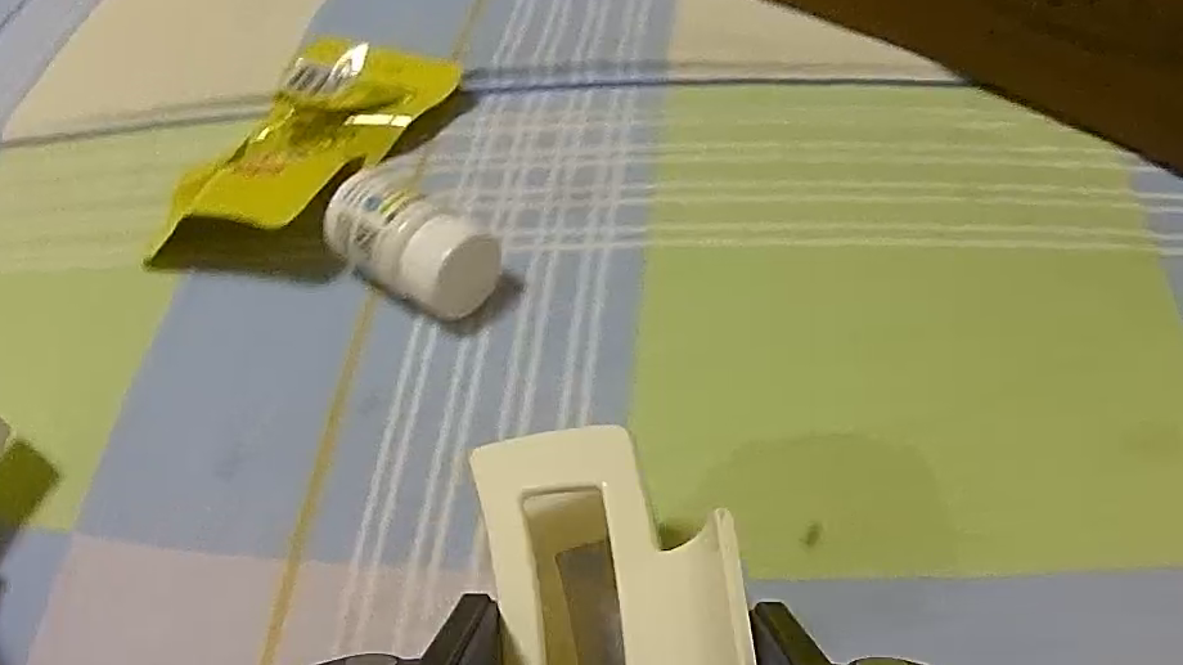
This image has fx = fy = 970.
Query: Should the yellow snack bag seen at (350, 103) be slid right or left to be centred horizontally, assuming the camera doesn't move?
[a] right [b] left
Result: [a] right
Query: Does the white cap seen at (449, 265) have a width larger than 50 mm?
[a] Yes [b] No
Result: [b] No
Query: Image-space vertical direction needed to move the yellow snack bag seen at (350, 103) onto the white cap seen at (449, 265): up or down?
[a] up [b] down
Result: [b] down
